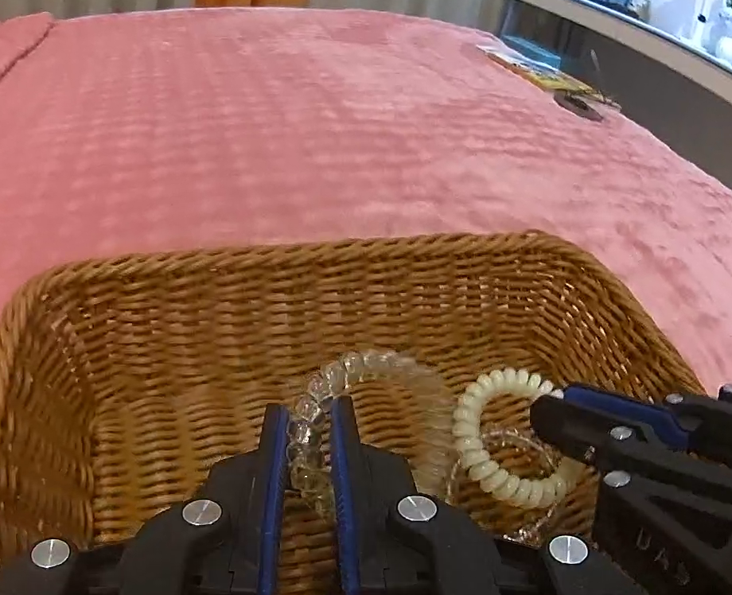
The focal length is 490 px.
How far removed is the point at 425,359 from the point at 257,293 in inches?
3.53

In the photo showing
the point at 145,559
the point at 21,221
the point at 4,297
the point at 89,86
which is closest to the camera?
the point at 145,559

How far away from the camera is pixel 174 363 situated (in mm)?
206

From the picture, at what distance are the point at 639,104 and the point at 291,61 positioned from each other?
1.65 meters

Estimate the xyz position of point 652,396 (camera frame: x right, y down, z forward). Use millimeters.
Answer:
(136, 46, 200)

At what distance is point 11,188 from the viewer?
0.31m

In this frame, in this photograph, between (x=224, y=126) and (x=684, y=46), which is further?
(x=684, y=46)

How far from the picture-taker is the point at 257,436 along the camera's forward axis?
0.648 feet

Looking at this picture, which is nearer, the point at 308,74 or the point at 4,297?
the point at 4,297

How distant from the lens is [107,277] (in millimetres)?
183

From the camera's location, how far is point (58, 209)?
0.30 metres

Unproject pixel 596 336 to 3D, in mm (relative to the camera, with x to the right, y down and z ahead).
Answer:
(120, 20, 234)

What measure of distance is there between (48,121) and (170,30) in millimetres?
466

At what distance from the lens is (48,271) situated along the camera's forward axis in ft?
0.57

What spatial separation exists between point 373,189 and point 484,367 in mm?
186

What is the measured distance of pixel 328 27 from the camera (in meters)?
0.89

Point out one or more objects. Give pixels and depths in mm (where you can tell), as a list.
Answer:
- clear spiral band [375, 366]
- pink bedspread [231, 127]: 439 mm
- cream spiral band [502, 485]
- desk [669, 40]: 1107 mm
- brown wicker basket [391, 262]: 224 mm

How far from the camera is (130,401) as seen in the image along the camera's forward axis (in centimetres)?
19.9
